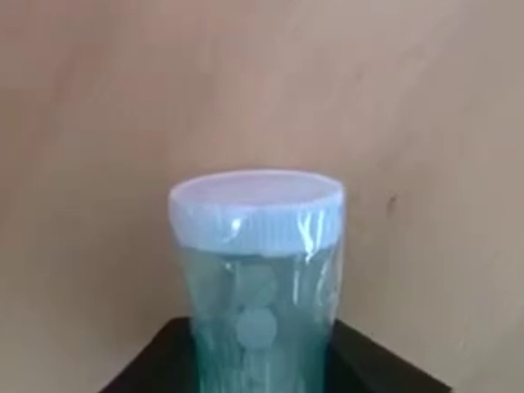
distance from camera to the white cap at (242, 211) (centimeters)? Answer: It's roughly 9 cm from the lens.
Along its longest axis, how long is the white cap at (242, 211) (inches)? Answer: 1 in, roughly.
